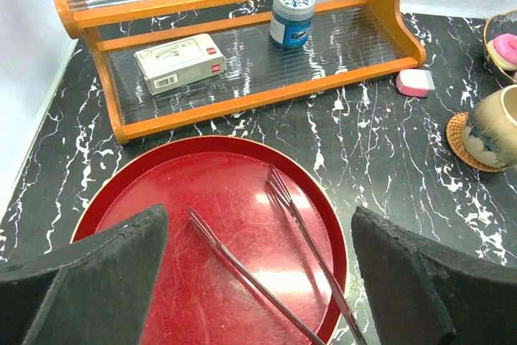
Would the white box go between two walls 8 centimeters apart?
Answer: Yes
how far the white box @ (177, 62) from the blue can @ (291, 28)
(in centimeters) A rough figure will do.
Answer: 18 centimeters
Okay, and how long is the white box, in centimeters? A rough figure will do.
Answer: 11 centimeters
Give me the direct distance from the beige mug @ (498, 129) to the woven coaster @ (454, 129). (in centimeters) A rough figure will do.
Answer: 9 centimeters
